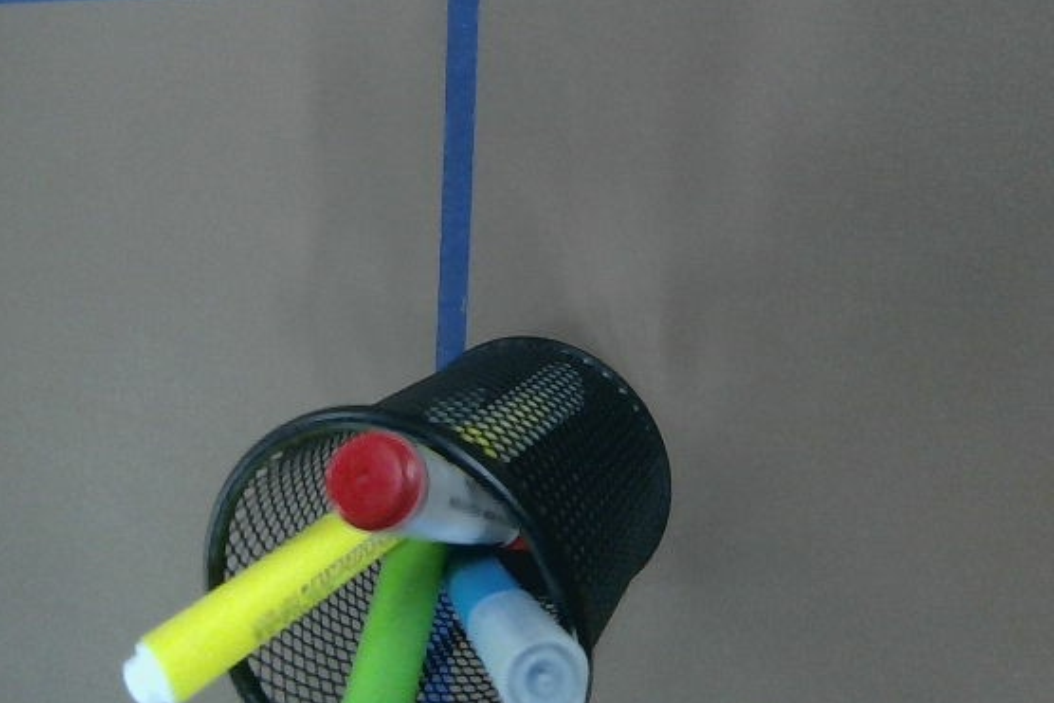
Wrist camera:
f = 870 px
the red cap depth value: 14.1cm
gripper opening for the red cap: 1.5cm
